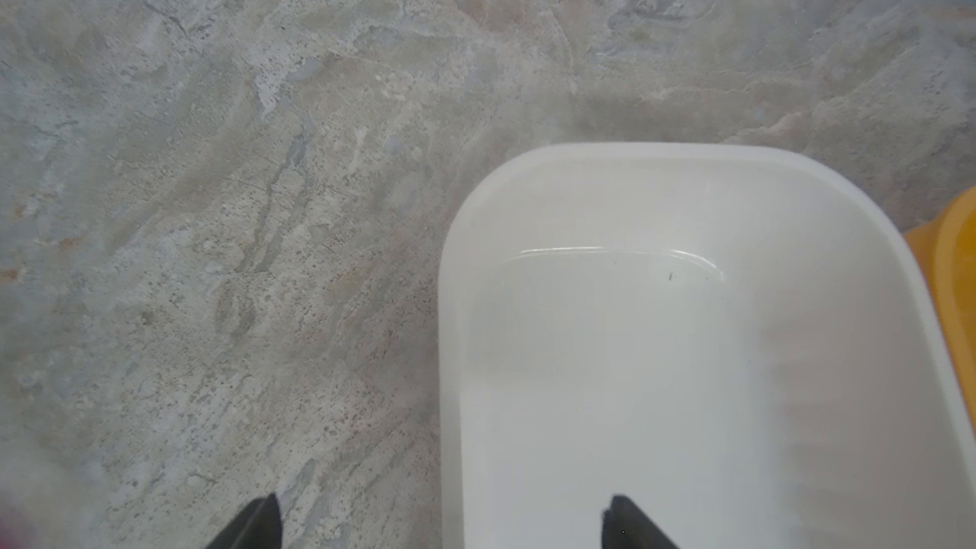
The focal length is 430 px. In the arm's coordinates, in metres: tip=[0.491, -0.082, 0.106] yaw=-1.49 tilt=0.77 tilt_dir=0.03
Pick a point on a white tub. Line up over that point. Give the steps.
White tub: at (690, 345)
Spot straight below the gripper: (426, 473)
Gap right in the picture ≈ 0.119 m
Gap up in the picture ≈ 0.049 m
Picture right, in the arm's axes = (cos(yaw), sin(yaw)) = (cos(-1.49), sin(-1.49)) = (0.081, -0.997)
Picture up, in the arm's axes = (-sin(yaw), cos(yaw)) = (0.997, 0.081)
Move = gap right · picture right + gap up · picture up = 0.119 · (0.081, -0.997) + 0.049 · (0.997, 0.081) = (0.058, -0.115) m
New position = tip + move = (0.491, -0.082) + (0.058, -0.115) = (0.549, -0.197) m
Distance to move = √(0.058² + (-0.115)²) = 0.129 m
Lined up before moving (within 0.02 m)? 0.129 ≥ 0.02, so no
